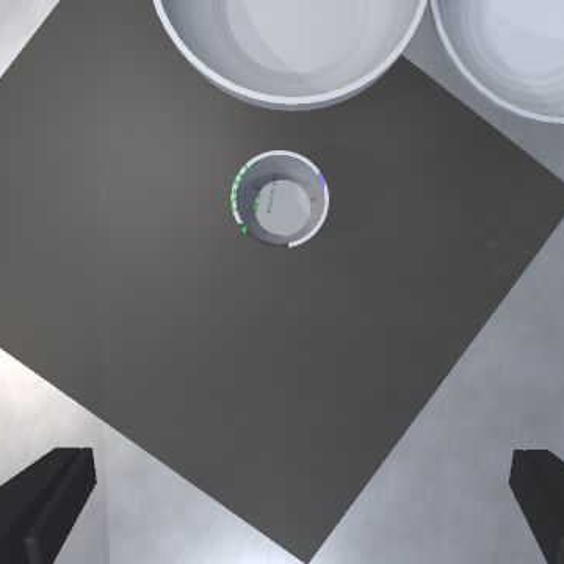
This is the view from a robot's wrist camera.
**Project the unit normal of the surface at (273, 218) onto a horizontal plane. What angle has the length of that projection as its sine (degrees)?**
0 deg.

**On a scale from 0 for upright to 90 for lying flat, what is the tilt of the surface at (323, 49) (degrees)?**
90 deg.

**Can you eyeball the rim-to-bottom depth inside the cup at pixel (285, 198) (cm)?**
4.1 cm.

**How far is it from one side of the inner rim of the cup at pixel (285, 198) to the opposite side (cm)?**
4.5 cm.

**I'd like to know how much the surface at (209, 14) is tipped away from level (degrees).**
39 deg.

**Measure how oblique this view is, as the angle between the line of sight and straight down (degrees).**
2 deg.

